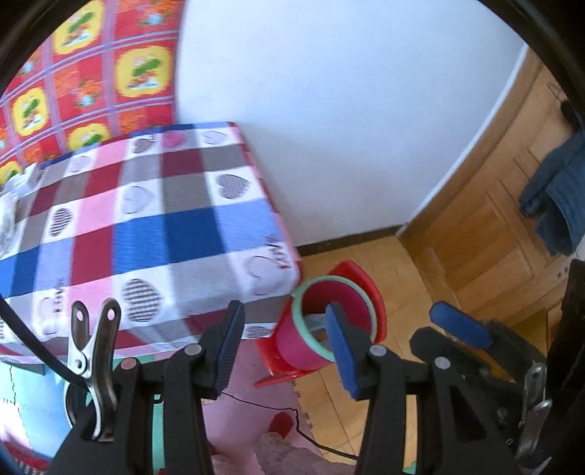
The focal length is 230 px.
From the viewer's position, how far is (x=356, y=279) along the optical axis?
0.664 metres

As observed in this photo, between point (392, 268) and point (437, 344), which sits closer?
point (437, 344)

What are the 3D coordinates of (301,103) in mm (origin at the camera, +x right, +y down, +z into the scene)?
(45, -362, 467)

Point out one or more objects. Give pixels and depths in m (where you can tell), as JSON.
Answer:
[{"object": "wooden door", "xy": [493, 219]}, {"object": "red plastic stool", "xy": [365, 281], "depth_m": 0.642}]

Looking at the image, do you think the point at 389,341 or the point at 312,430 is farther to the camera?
the point at 389,341

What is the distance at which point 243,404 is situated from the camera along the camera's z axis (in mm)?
756

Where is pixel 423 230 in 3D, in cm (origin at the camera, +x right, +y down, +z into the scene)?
(96.0, -13.2, 131.4)

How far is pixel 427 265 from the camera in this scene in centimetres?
131.9

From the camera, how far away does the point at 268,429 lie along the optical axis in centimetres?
70.9

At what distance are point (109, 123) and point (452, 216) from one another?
1602 millimetres

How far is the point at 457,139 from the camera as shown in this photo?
770 mm

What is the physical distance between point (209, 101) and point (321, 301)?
634mm

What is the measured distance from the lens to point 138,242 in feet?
0.777

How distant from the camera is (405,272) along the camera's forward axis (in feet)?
4.482

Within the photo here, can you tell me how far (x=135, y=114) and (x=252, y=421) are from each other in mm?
1085

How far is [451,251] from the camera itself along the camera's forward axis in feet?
3.659

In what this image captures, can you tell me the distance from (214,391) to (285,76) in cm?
54.4

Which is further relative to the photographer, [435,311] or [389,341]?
[389,341]
